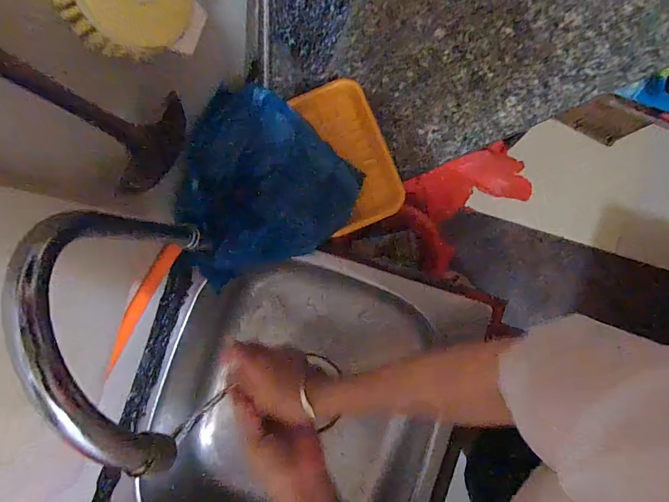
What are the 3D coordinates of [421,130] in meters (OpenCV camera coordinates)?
(0.108, -0.151, 0.474)

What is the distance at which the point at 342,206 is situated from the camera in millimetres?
458

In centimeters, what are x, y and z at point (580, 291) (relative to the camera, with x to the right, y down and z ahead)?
(76.4, 12.5, 117.8)

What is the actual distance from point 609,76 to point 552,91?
0.068 metres

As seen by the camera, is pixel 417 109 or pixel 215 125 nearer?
pixel 215 125

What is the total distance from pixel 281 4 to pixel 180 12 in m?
0.265

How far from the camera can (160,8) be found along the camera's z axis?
23.1 centimetres

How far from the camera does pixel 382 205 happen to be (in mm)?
450

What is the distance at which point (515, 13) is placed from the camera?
18.59 inches

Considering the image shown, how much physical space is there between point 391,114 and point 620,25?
29.3 centimetres

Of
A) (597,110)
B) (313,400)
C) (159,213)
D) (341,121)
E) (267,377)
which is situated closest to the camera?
(159,213)

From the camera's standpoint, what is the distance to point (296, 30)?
469 mm

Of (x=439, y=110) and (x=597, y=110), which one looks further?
(x=597, y=110)

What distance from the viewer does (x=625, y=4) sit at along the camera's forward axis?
0.459m

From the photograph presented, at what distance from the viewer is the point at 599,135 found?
116.0 centimetres

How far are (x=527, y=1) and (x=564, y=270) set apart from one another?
932 millimetres

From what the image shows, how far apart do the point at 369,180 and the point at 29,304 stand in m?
0.350

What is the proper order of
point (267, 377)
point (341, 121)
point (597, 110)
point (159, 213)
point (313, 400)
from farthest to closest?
point (597, 110), point (313, 400), point (341, 121), point (267, 377), point (159, 213)

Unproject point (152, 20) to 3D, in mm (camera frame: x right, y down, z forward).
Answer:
(-109, -138, 228)

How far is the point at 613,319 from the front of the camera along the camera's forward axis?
3.782ft

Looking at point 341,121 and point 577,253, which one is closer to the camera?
point 341,121

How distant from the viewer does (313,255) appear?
18.05 inches

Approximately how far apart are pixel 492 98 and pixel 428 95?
0.077 metres
